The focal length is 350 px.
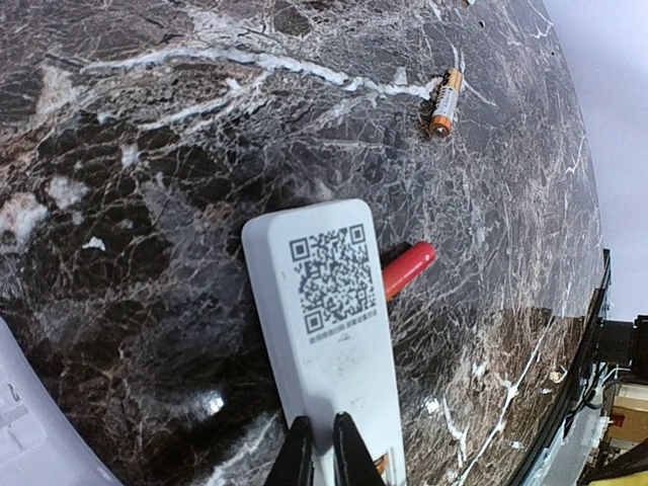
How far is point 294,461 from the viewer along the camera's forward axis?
0.067 m

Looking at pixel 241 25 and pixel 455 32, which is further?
pixel 455 32

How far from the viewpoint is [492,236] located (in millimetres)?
188

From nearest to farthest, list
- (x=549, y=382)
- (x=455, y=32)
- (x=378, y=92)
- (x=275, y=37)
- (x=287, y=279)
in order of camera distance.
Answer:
(x=287, y=279), (x=275, y=37), (x=378, y=92), (x=455, y=32), (x=549, y=382)

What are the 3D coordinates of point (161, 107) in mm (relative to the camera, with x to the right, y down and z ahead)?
(-44, -39, 87)

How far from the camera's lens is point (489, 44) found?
20.6 cm

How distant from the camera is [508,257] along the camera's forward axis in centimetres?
20.2

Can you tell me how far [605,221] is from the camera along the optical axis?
465mm

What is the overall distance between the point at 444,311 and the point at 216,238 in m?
0.116

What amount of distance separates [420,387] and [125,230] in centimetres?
14.0

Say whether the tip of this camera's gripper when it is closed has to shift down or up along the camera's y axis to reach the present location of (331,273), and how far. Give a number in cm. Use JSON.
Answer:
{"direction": "up", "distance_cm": 4.6}

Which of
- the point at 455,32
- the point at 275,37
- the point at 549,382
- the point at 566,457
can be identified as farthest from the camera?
the point at 566,457

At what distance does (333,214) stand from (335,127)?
4.4cm

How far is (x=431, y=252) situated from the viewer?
0.137m

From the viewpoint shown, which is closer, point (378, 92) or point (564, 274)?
point (378, 92)

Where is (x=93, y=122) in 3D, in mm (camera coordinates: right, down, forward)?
(-60, -33, 76)

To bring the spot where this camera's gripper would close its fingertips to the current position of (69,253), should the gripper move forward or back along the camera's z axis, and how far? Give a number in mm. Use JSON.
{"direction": "back", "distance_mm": 19}

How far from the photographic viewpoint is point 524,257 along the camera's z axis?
21.8 centimetres

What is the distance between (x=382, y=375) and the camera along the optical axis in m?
0.105

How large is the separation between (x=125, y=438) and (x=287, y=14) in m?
0.152

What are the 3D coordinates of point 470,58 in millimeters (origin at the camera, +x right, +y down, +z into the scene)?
(99, -119, 185)

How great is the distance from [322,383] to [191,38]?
0.111m

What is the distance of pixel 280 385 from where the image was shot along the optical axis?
0.095 m

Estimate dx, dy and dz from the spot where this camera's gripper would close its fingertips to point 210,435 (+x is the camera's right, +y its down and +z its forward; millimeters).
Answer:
(-35, 6, 1)

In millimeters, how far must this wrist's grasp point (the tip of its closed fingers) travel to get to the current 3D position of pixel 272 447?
27

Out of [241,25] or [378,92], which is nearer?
[241,25]

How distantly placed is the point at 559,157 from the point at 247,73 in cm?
33.0
